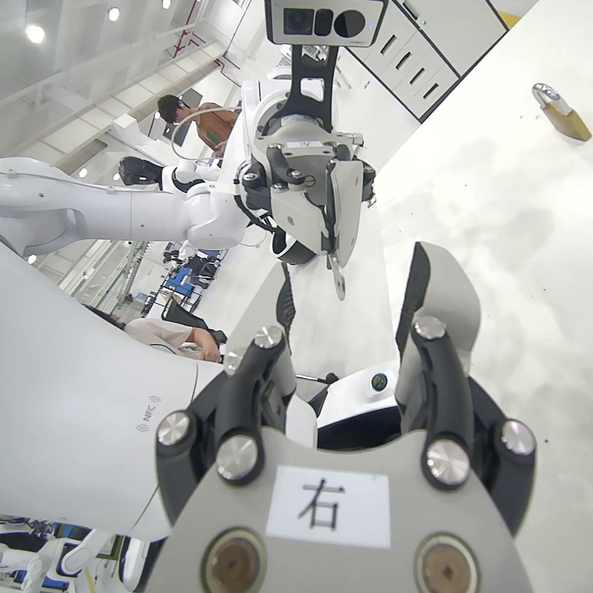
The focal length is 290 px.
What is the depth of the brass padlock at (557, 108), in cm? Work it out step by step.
Actual size: about 6.8 cm
Edge pixels: (536, 83), (583, 141)
Apparent size = sqrt((583 - 536)^2 + (141 - 83)^2) = 75 px
Depth = focal length * actual size / apparent size = 290 * 6.8 / 75 = 26.3 cm
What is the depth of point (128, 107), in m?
4.70
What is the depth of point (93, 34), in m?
3.65
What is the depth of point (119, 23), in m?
3.93
